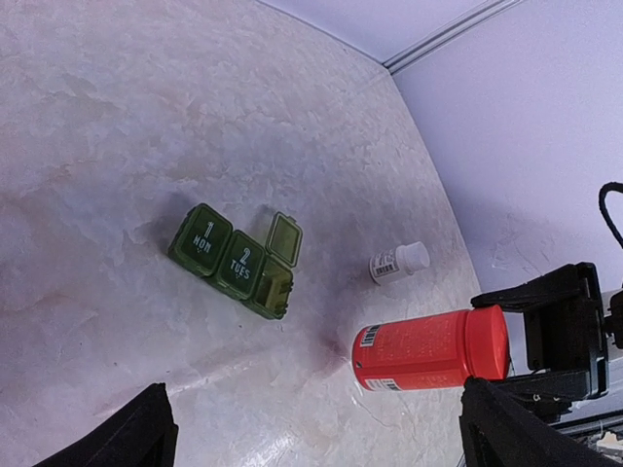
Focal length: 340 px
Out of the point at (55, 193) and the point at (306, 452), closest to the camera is the point at (55, 193).
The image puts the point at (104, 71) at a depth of 0.20 meters.
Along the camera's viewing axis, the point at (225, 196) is 0.25 meters out.
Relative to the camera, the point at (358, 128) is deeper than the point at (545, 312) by 0.25 meters.
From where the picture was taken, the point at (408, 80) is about 0.78 meters away.
